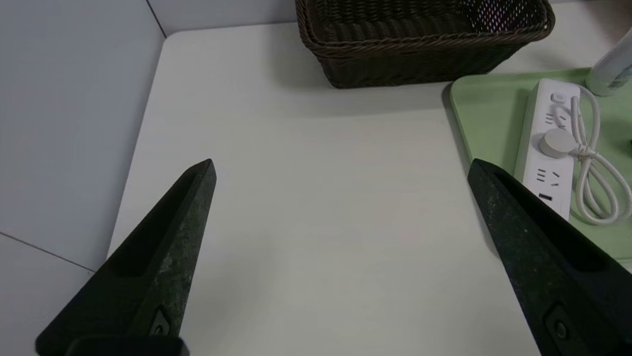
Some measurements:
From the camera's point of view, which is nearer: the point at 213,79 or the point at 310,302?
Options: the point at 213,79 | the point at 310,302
the point at 310,302

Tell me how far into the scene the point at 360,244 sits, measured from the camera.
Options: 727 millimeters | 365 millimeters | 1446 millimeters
365 millimeters

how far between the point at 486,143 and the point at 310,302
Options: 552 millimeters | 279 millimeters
279 millimeters

